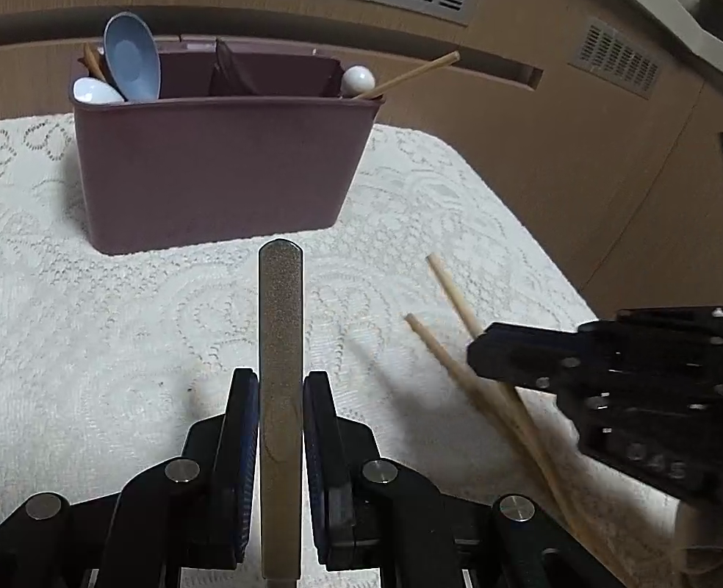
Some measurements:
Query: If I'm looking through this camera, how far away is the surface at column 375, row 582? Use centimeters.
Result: 17.1 cm
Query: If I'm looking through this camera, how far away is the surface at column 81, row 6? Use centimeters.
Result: 24.3 cm
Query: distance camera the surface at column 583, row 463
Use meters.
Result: 0.249 m
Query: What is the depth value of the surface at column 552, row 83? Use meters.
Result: 0.518 m
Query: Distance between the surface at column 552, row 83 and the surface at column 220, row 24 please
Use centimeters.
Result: 43.0 cm
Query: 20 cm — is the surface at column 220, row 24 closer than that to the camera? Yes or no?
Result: no
